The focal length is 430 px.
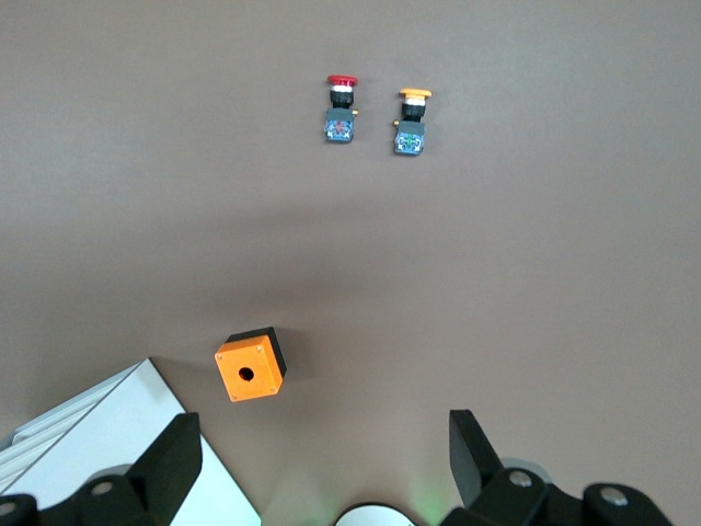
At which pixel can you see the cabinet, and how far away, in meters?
(105, 456), 0.508 meters

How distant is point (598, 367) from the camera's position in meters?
0.62

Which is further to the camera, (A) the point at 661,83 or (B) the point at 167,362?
(B) the point at 167,362

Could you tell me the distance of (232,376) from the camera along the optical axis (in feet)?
1.95

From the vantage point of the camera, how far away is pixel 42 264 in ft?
2.08

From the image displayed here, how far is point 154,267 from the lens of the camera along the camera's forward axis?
62.4cm

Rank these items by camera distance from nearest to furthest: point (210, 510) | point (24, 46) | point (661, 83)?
point (661, 83) → point (24, 46) → point (210, 510)

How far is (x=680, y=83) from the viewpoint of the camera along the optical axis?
20.15 inches

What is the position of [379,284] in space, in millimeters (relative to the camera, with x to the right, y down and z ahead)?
(38, 28, 608)

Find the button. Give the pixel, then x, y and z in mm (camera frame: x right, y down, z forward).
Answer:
(343, 106), at (-12, -196, 526)

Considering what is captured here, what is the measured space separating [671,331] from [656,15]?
41.2 centimetres

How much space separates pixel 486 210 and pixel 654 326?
296mm

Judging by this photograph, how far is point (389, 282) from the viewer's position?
1.988 ft

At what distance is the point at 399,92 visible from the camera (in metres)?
0.54

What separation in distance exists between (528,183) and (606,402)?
35.7 centimetres

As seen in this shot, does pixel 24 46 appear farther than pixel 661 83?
Yes

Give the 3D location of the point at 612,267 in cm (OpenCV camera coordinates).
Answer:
(35.7, 0.4, 57.8)

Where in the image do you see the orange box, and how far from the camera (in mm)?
(249, 366), 586 mm

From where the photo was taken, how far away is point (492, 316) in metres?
0.61

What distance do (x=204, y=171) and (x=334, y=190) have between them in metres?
0.18
